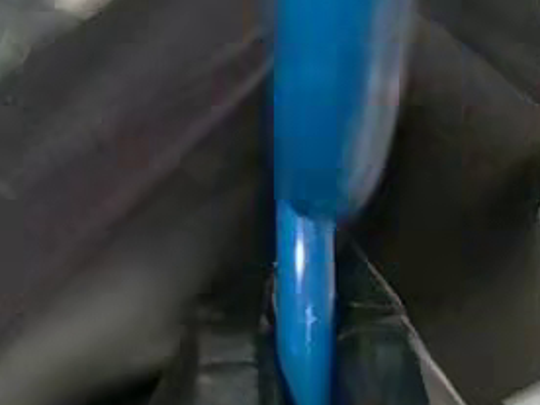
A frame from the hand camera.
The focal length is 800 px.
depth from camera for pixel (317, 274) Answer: 8.0 cm
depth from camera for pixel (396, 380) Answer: 7.2 cm
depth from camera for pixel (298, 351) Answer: 7.7 cm
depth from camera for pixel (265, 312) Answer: 8.0 cm
